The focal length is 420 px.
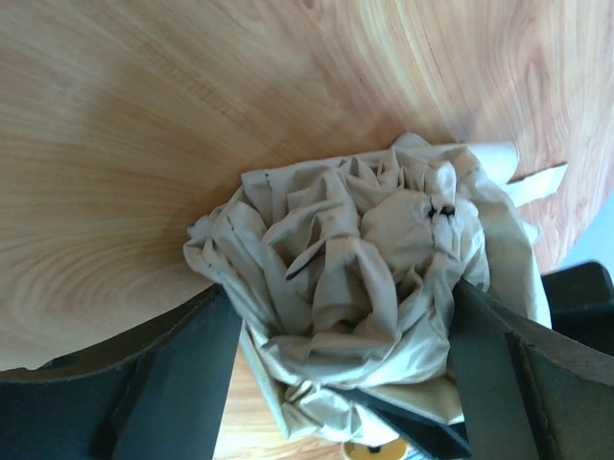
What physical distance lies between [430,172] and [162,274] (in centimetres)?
9.5

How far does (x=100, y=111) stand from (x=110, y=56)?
0.013 m

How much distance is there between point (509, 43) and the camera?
0.195 meters

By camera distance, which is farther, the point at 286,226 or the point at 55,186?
the point at 286,226

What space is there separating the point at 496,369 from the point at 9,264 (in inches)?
4.62

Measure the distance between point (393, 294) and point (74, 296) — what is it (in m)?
0.089

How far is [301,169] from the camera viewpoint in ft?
0.454

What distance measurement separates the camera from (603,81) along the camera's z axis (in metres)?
0.319

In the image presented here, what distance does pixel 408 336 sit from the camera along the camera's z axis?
12.4cm

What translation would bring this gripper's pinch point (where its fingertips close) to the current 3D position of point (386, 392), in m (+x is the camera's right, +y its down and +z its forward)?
(0.016, 0.041, 0.000)

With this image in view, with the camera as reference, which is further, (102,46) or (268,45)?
(268,45)

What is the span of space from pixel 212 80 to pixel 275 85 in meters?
0.020

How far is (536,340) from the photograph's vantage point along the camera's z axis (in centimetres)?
8.4

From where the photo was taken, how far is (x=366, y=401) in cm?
16.5

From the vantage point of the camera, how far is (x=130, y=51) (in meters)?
0.096

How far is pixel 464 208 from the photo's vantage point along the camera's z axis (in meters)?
0.136

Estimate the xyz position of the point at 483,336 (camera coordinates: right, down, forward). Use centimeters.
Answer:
(4.5, 2.8, 10.3)

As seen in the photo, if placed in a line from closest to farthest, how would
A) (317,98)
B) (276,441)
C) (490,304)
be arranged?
(490,304)
(317,98)
(276,441)

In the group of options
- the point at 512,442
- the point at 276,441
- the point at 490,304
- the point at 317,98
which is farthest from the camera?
the point at 276,441

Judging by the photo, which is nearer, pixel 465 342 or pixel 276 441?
pixel 465 342

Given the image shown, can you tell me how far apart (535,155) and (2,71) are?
0.320m

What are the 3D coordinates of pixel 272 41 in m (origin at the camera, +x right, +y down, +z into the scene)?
(-0.009, -0.052, 0.116)

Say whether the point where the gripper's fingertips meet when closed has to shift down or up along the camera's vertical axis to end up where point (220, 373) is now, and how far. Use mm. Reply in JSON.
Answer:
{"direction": "down", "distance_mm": 23}

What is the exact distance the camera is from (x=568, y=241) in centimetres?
58.6

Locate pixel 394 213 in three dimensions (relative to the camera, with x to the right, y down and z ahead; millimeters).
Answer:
(28, -5, 130)

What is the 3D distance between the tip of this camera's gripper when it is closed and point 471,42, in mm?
119

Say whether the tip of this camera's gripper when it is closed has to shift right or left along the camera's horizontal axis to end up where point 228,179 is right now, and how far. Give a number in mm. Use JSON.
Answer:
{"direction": "left", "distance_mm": 37}
